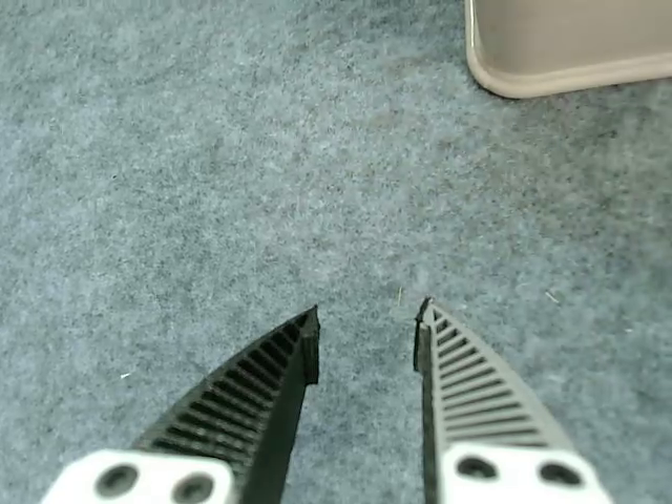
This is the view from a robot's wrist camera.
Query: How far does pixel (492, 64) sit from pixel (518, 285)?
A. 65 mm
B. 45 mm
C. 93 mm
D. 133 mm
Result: A
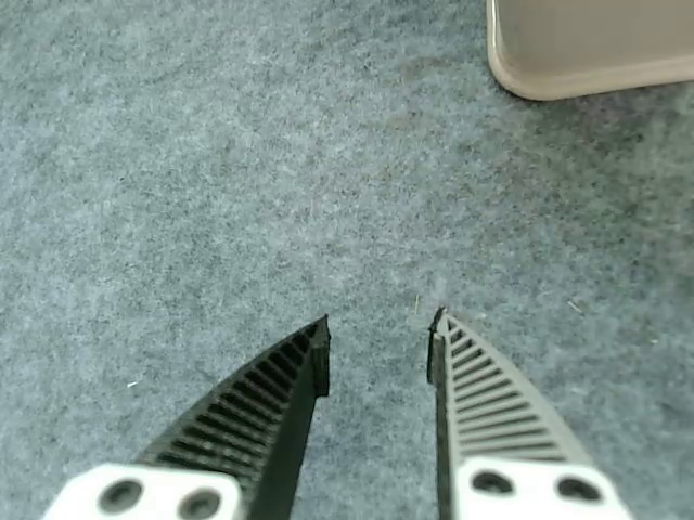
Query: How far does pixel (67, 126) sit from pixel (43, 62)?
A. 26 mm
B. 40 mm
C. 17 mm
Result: B
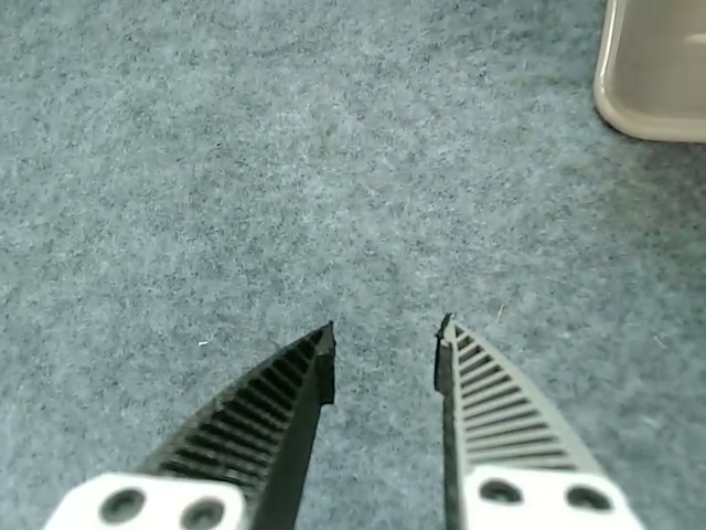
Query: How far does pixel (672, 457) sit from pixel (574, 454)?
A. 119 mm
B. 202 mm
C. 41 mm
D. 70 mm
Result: D
